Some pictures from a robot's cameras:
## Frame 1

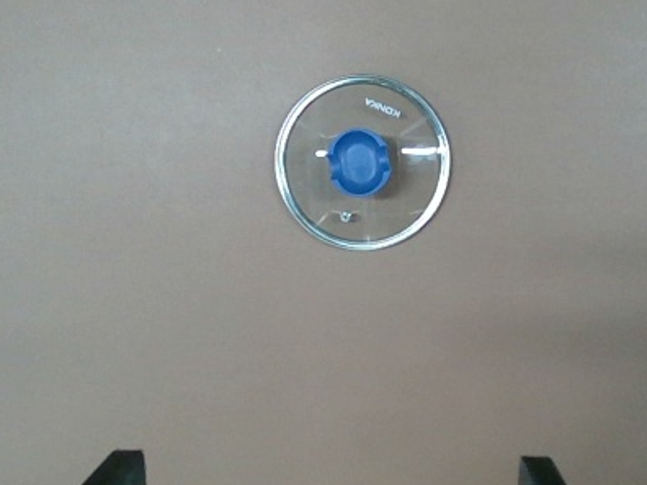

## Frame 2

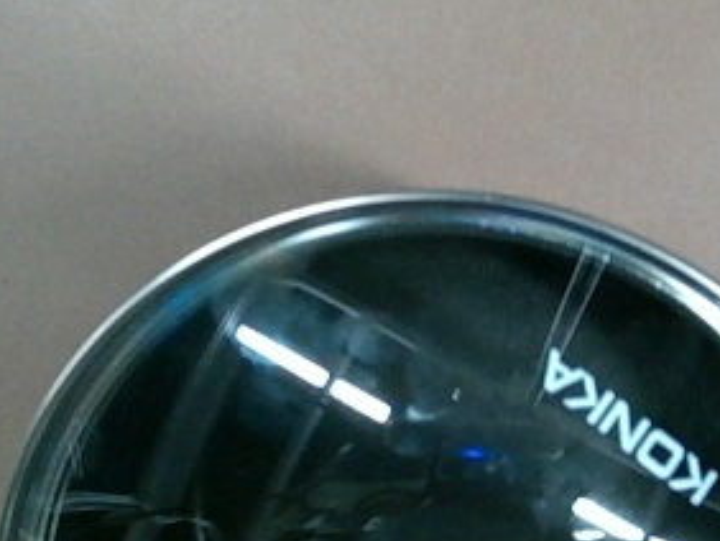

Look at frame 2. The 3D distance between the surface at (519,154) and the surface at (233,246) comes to 10.1 centimetres.
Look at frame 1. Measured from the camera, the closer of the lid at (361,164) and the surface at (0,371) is the lid at (361,164).
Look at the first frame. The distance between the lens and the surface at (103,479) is 13.6 centimetres.
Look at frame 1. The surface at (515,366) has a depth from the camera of 63.9 centimetres.
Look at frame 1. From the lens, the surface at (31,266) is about 69.8 centimetres away.
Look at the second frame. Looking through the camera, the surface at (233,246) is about 18.1 centimetres away.
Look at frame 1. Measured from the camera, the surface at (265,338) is 67.2 centimetres away.
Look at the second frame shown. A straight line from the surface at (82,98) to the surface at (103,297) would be 5.3 centimetres long.
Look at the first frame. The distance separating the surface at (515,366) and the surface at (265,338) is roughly 26.2 centimetres.
